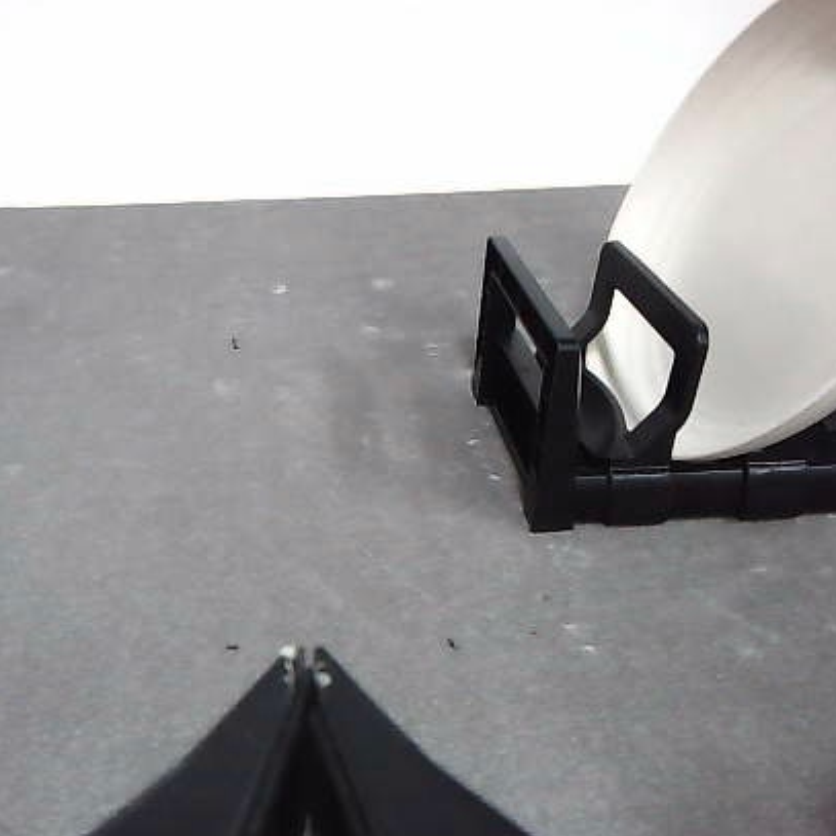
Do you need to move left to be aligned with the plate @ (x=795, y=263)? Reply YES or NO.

NO

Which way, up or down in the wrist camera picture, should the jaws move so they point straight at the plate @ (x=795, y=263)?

up

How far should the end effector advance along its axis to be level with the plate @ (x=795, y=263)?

roughly 260 mm

